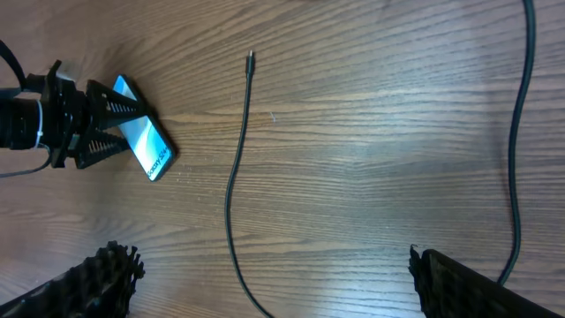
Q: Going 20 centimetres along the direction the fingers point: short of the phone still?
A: yes
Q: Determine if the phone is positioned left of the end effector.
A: yes
